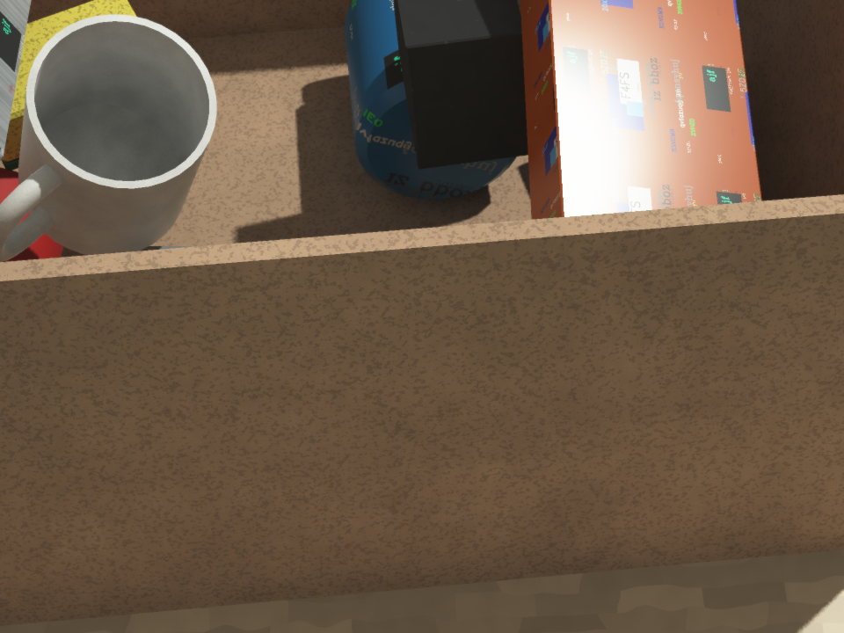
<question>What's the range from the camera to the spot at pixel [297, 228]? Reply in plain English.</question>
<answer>Looks like 81.0 centimetres.</answer>
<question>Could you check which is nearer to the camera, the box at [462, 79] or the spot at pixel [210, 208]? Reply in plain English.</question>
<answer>Should be the box at [462, 79].</answer>
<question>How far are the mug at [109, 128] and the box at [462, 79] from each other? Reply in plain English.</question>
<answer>My estimate is 16.0 centimetres.</answer>
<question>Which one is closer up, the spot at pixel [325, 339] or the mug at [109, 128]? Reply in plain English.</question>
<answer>The spot at pixel [325, 339].</answer>
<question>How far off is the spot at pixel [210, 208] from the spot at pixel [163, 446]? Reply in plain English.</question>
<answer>Straight line: 27.1 centimetres.</answer>
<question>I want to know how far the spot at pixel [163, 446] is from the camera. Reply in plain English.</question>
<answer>It's roughly 57.2 centimetres from the lens.</answer>
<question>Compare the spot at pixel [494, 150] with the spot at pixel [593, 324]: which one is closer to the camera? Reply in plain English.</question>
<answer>The spot at pixel [593, 324] is nearer the lens.</answer>
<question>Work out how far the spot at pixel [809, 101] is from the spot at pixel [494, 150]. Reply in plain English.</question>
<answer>Around 15.3 centimetres, point to point.</answer>
